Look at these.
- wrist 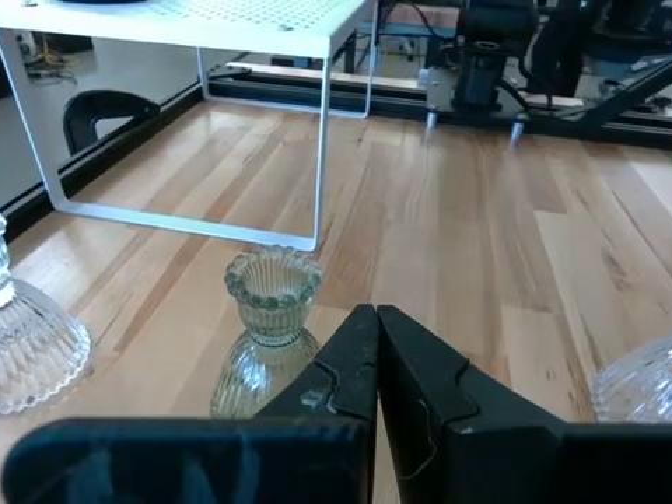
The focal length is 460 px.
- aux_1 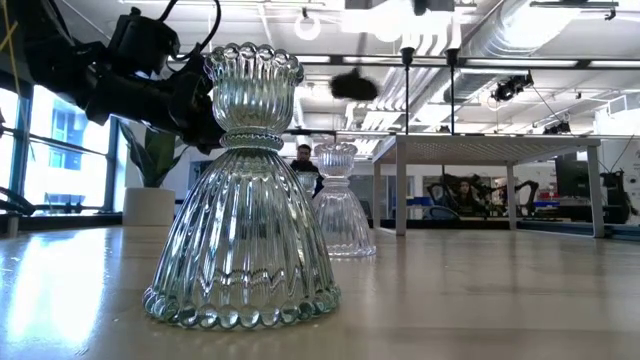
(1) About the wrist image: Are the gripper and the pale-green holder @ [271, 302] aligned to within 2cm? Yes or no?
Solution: no
